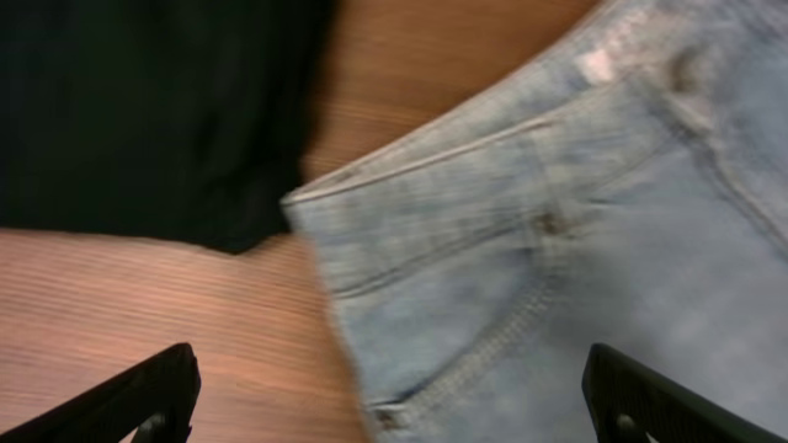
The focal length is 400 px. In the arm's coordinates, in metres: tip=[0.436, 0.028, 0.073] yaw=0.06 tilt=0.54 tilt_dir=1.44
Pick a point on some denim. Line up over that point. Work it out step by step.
Denim: at (562, 223)
Where the gripper would land: (371, 312)
Error right in the image ≈ 0.089 m
Error up in the image ≈ 0.040 m
Image right, in the arm's axes = (cos(yaw), sin(yaw)) = (cos(0.06), sin(0.06)) = (0.998, 0.060)
Image up, in the arm's axes = (-sin(yaw), cos(yaw)) = (-0.060, 0.998)
Move = error right · image right + error up · image up = 0.089 · (0.998, 0.060) + 0.040 · (-0.060, 0.998) = (0.086, 0.045) m
Goal = tip + move = (0.436, 0.028) + (0.086, 0.045) = (0.522, 0.073) m
Length of the move = √(0.086² + 0.045²) = 0.097 m
Lined up before the move (within 0.02 m)? 0.097 ≥ 0.02, so no
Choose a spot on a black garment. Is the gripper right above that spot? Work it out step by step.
Black garment: at (154, 87)
Where the gripper would land: (371, 312)
Error right in the image ≈ -0.075 m
Error up in the image ≈ 0.081 m
Image right, in the arm's axes = (cos(yaw), sin(yaw)) = (cos(0.06), sin(0.06)) = (0.998, 0.060)
Image up, in the arm's axes = (-sin(yaw), cos(yaw)) = (-0.060, 0.998)
Move = error right · image right + error up · image up = -0.075 · (0.998, 0.060) + 0.081 · (-0.060, 0.998) = (-0.080, 0.076) m
Goal = tip + move = (0.436, 0.028) + (-0.080, 0.076) = (0.356, 0.104) m
Length of the move = √((-0.080)² + 0.076²) = 0.110 m
Lined up (within 0.02 m)? 0.110 ≥ 0.02, so no
